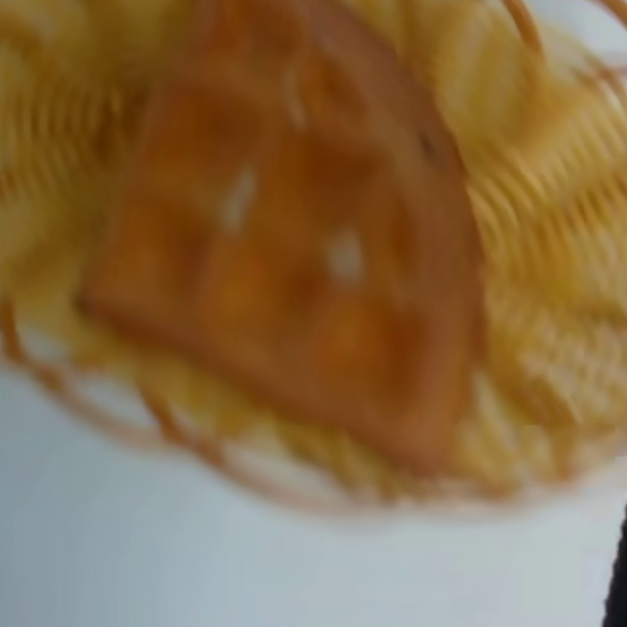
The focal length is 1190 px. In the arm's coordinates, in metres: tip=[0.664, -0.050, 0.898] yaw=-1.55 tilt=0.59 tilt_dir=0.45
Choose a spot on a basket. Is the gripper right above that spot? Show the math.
Basket: at (24, 51)
Where the gripper would land: (318, 490)
Offset right in the image ≈ -0.065 m
Offset up in the image ≈ 0.100 m
Image right, in the arm's axes = (cos(yaw), sin(yaw)) = (cos(-1.55), sin(-1.55)) = (0.021, -1.000)
Image up, in the arm's axes = (-sin(yaw), cos(yaw)) = (1.000, 0.021)
Move = offset right × image right + offset up × image up = -0.065 × (0.021, -1.000) + 0.100 × (1.000, 0.021) = (0.099, 0.067) m
New position = tip + move = (0.664, -0.050) + (0.099, 0.067) = (0.763, 0.017) m
Distance to move = √(0.099² + 0.067²) = 0.120 m
Lined up (within 0.02 m)? 0.120 ≥ 0.02, so no
